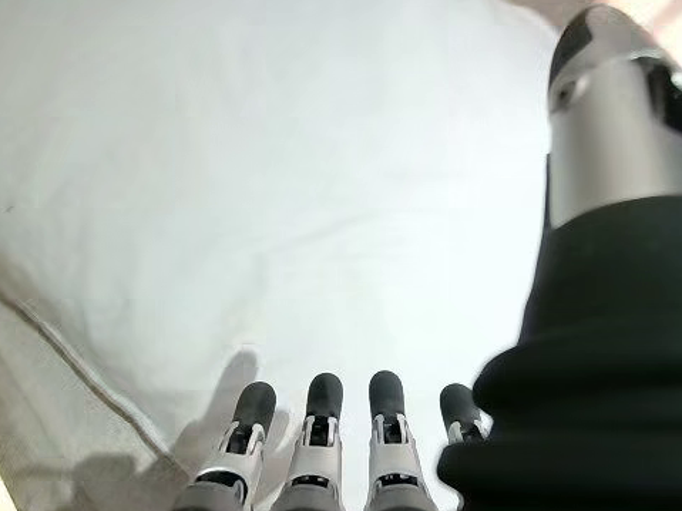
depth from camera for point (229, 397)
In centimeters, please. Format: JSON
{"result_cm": 26.6}
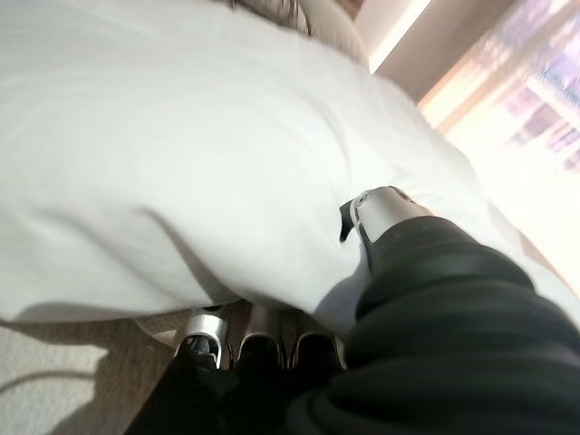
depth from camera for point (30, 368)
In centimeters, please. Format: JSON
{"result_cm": 13.3}
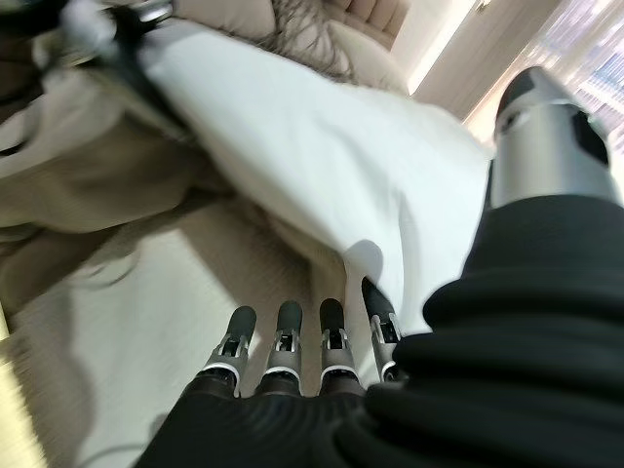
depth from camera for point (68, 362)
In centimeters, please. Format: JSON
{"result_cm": 28.3}
